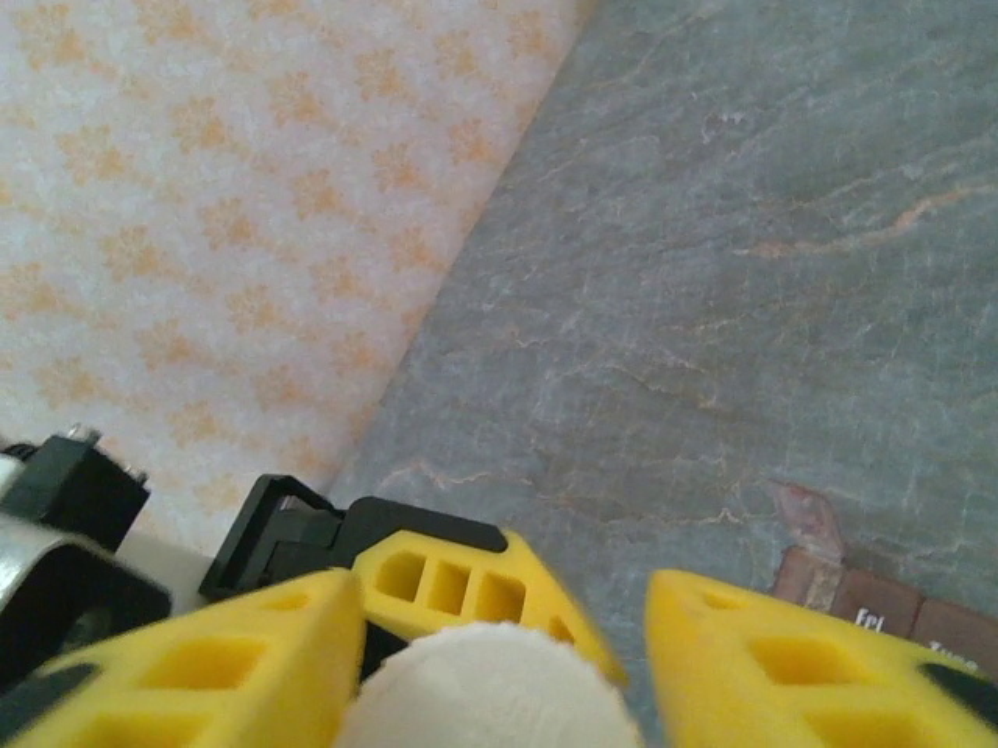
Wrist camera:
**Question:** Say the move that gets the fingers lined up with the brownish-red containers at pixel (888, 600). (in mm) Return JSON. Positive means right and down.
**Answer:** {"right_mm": 150, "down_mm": 113}

